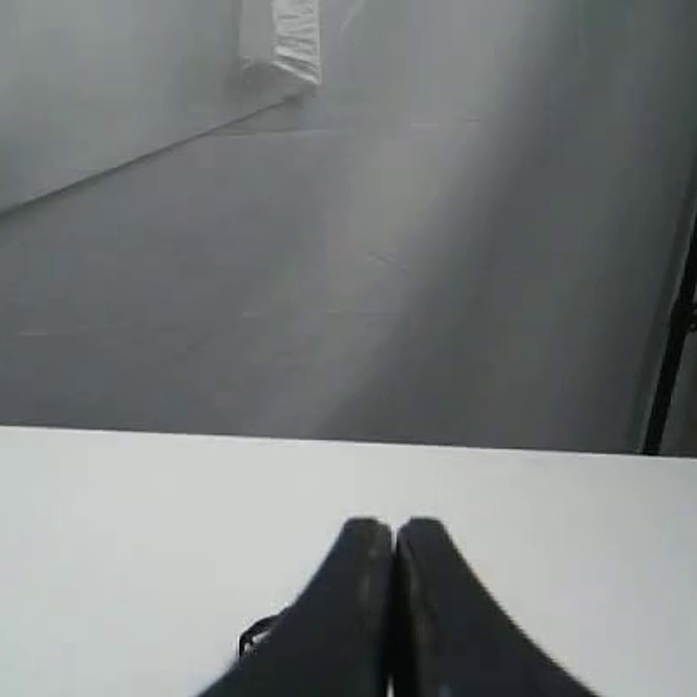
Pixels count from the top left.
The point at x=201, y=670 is 0.0cm above the table.
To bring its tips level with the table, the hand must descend 32.5cm.
